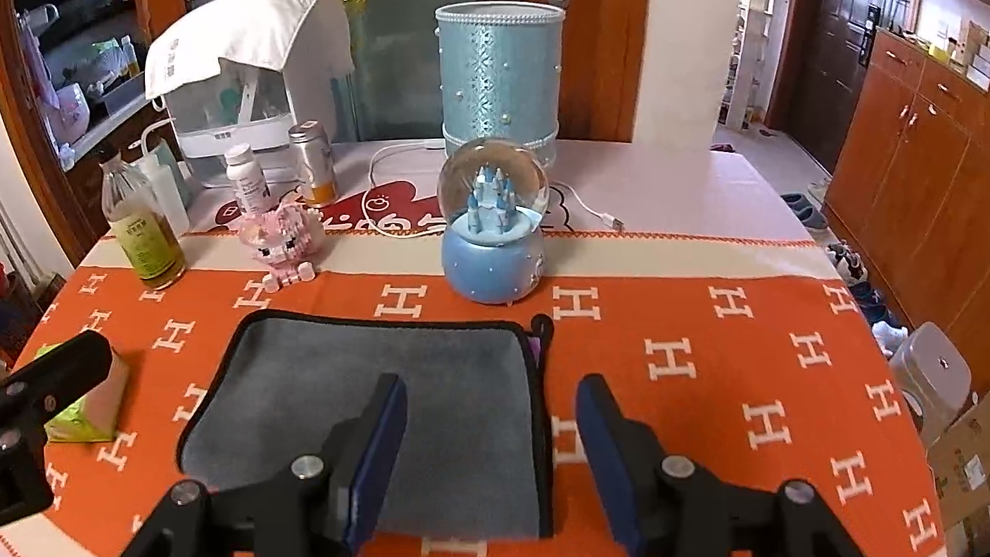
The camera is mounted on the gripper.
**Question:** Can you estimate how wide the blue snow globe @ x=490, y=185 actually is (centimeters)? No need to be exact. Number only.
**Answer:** 8

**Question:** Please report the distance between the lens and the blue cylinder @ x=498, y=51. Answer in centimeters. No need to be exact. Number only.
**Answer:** 37

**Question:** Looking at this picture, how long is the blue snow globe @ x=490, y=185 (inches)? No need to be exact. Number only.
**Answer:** 6

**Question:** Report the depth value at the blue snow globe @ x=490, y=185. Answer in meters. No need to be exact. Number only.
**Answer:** 0.37

